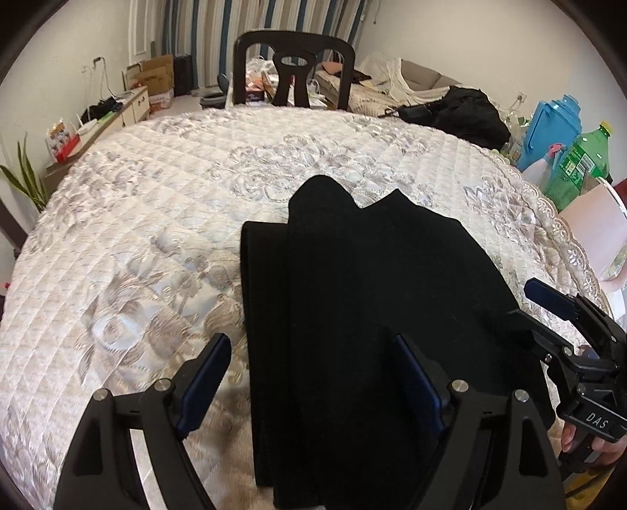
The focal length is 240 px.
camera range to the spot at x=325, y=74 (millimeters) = 2256
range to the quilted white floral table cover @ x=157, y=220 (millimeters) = 179
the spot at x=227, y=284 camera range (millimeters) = 157
